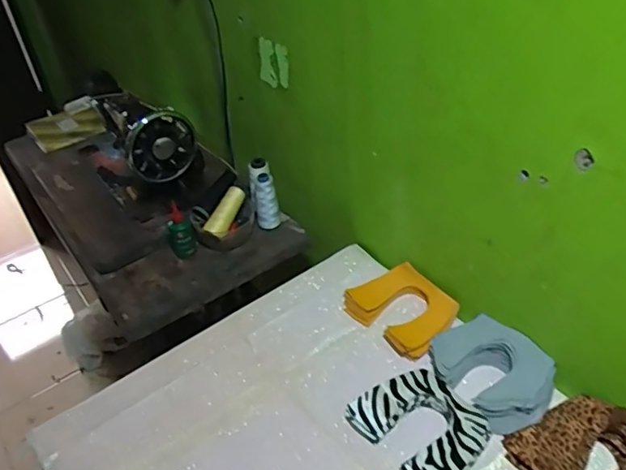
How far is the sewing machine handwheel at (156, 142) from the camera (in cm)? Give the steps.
Edges: (123, 146), (197, 146)
Real span: about 14.1 cm
Span in the image = 197 - 123 = 74 px
Focal length: about 540 px
Depth = focal length * real span / span in the image = 540 * 14.1 / 74 = 102.9 cm
